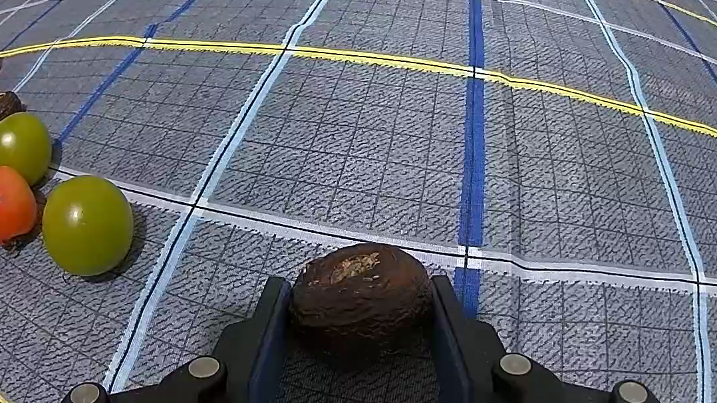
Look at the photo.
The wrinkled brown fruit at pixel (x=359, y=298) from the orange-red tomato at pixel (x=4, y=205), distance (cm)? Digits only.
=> 15.1
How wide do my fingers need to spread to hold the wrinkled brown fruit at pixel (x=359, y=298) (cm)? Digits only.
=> 3.7
